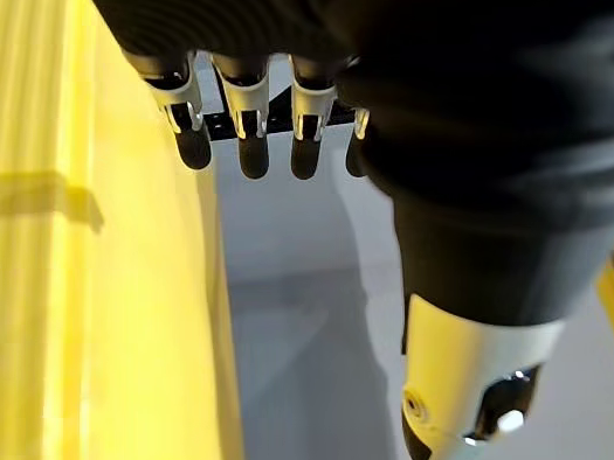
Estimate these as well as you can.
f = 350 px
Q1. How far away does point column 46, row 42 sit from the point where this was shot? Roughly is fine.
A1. 194 millimeters

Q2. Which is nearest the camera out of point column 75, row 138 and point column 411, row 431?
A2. point column 411, row 431

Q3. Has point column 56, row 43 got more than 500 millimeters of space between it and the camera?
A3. nope

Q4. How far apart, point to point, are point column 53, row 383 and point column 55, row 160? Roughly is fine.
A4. 100 millimeters

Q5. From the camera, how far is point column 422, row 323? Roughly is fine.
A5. 70 millimeters

